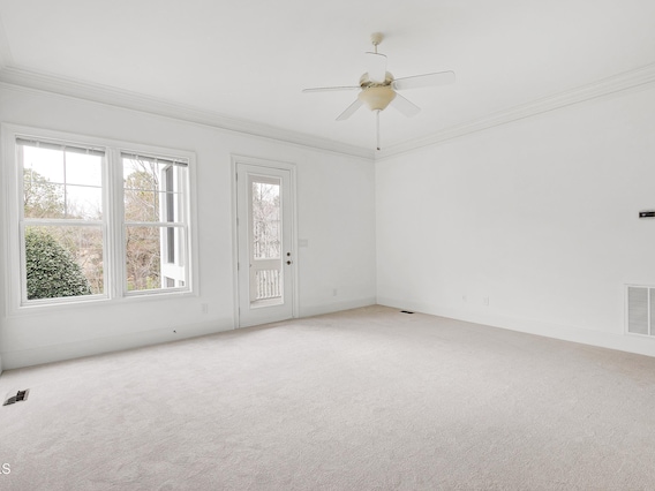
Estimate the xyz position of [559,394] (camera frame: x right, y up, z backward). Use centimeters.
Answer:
(174, -112, -258)

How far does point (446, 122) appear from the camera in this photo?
485 cm

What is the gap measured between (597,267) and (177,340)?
481 cm

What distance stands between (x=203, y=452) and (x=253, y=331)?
2664 millimetres

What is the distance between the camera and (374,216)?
251 inches

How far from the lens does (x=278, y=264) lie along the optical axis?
528cm

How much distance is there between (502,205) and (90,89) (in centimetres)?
491

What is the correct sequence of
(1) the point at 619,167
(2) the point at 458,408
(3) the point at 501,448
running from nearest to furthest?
(3) the point at 501,448
(2) the point at 458,408
(1) the point at 619,167

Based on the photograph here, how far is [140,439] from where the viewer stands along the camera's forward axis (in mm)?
2174

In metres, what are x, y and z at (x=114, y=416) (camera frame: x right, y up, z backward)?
(-1.44, -1.16, -2.47)

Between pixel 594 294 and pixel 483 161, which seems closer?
pixel 594 294

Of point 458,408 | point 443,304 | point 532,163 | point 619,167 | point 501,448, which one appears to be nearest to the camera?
point 501,448

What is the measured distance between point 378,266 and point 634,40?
14.4ft

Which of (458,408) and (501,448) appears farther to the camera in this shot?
(458,408)

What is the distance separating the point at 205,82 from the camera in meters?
3.68

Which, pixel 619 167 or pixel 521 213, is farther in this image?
pixel 521 213

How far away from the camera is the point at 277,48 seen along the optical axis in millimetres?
3042

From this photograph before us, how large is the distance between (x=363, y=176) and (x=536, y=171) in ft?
9.11

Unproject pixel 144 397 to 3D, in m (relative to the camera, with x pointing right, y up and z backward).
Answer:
(-1.38, -1.15, -2.77)

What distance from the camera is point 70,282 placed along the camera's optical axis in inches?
150

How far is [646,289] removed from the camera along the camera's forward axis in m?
3.39

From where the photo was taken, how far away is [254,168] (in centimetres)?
500

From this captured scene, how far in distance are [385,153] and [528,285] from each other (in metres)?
3.13
